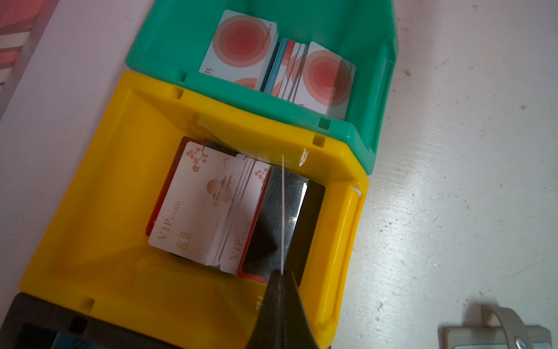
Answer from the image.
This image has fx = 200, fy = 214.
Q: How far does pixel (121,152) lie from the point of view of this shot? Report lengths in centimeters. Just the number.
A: 11.8
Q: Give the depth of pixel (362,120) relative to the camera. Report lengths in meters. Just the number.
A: 0.158
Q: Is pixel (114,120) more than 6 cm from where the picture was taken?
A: yes
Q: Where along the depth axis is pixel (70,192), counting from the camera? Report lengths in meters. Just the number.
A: 0.102
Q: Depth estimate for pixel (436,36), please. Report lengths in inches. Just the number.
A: 8.9
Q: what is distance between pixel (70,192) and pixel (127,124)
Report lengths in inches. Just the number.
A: 1.7
